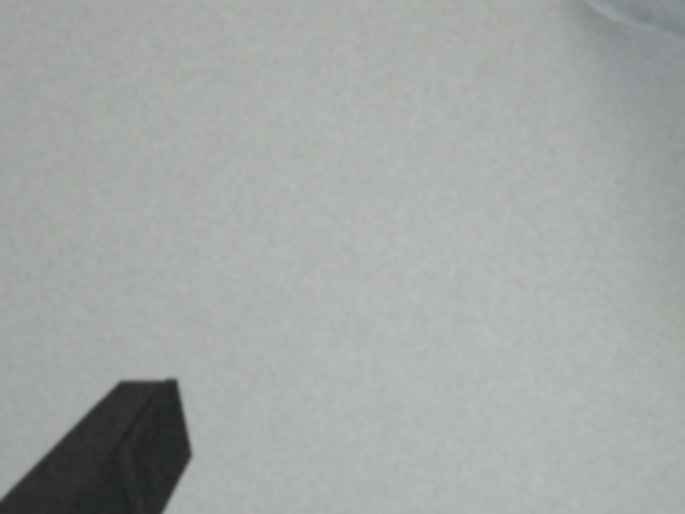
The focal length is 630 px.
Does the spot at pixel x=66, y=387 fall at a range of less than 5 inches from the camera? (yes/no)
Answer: no
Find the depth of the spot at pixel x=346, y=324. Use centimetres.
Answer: about 22 centimetres
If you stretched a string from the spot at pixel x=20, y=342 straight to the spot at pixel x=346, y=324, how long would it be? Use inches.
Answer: about 4 inches
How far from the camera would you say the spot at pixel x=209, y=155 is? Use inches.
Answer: about 8 inches
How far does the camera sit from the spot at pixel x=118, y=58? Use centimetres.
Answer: about 19 centimetres
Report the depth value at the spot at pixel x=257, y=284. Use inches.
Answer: about 8 inches
